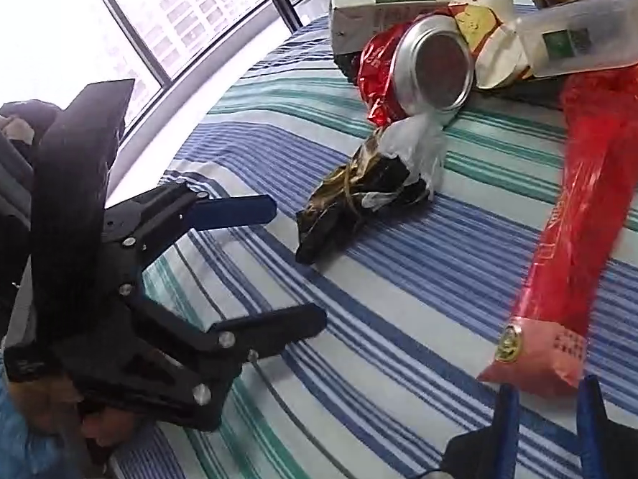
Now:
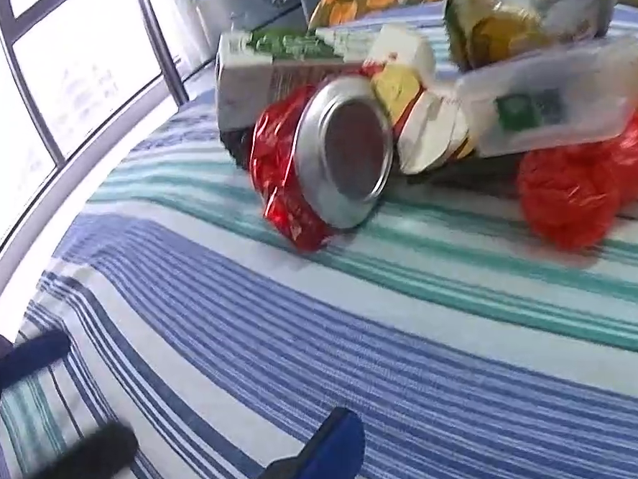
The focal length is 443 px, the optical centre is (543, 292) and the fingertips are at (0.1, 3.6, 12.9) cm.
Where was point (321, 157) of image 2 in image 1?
[412, 76]
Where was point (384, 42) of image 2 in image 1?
out of view
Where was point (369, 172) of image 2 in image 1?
[451, 87]
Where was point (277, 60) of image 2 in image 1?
[380, 1]
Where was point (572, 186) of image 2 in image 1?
[602, 103]
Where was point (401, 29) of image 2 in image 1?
out of view
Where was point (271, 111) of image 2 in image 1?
[375, 41]
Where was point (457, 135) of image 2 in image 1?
[522, 61]
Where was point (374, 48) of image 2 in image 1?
out of view
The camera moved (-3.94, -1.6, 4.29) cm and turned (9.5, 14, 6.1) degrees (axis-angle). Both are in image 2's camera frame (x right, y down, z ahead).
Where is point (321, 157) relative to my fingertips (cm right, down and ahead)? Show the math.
Same point in image 1: (412, 76)
Lens distortion: too large to triangulate
Depth by eye ≈ 14.8 cm
Right of the camera ≈ -8.5 cm
Down from the camera ≈ -5.2 cm
From the fingertips = (right, down, depth) - fingertips = (-8.5, -5.2, 14.8) - (0.1, 3.6, 12.9) = (-8.6, -8.8, 1.9) cm
Would closing now pinch that exact spot? no
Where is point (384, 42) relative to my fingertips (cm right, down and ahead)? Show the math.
Same point in image 1: out of view, so can't triangulate
Depth by eye ≈ 18.3 cm
Right of the camera ≈ -7.8 cm
Down from the camera ≈ -12.3 cm
From the fingertips = (right, down, depth) - fingertips = (-7.8, -12.3, 18.3) - (0.1, 3.6, 12.9) = (-7.9, -15.9, 5.4) cm
Would closing now pinch that exact spot? no
